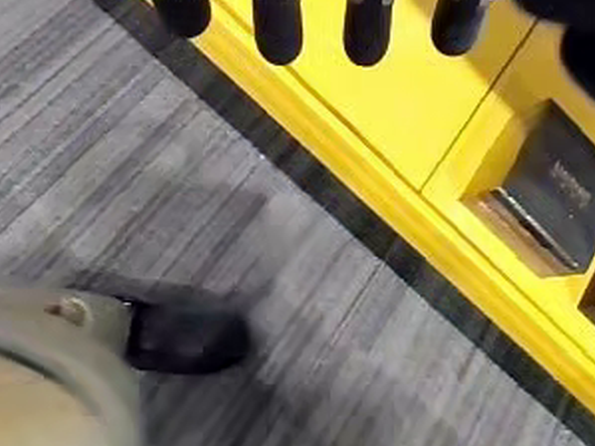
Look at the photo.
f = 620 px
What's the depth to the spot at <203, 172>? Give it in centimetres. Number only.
64.0
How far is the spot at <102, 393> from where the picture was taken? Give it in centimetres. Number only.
27.5
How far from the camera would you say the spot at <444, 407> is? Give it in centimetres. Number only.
70.7
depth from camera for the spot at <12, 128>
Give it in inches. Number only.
23.0
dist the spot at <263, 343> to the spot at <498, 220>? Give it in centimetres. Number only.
28.3
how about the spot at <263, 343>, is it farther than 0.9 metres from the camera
no
